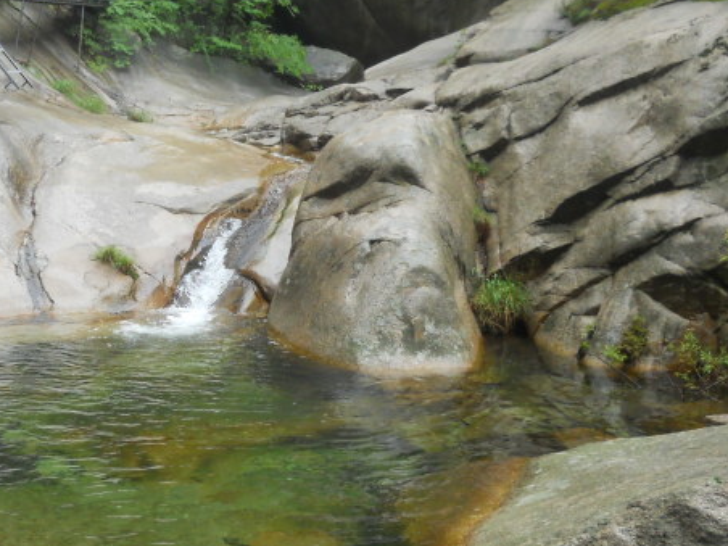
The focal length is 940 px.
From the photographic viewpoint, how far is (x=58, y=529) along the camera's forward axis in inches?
256

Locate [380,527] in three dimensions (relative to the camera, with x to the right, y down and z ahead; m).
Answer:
(0.10, 1.89, 7.12)

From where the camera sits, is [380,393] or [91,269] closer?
[380,393]

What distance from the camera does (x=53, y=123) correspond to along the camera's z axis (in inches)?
649

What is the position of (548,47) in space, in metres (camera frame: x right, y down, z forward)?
(3.10, -3.90, 16.89)

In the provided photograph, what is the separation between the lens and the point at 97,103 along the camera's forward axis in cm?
1985

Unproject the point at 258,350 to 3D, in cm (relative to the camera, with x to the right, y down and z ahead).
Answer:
(-139, 100, 1218)

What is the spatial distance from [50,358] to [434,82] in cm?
1153

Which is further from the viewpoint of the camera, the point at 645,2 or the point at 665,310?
the point at 645,2

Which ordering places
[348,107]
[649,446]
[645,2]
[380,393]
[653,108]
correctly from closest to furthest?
[649,446], [380,393], [653,108], [645,2], [348,107]

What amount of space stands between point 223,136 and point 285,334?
9.10 m

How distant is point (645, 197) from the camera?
13.2 m

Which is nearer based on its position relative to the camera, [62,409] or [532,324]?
[62,409]

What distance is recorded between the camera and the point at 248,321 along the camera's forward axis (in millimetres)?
13717

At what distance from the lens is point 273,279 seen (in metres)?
14.2

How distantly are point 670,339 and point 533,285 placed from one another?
7.33 ft

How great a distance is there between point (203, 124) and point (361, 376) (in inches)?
468

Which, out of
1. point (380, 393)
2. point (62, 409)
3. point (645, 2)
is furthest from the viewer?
point (645, 2)

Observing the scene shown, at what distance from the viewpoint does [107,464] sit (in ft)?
25.8

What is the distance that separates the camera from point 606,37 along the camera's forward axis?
15.5m

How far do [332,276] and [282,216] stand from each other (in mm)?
2901

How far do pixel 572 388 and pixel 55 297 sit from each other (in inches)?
285

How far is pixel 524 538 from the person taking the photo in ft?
20.5
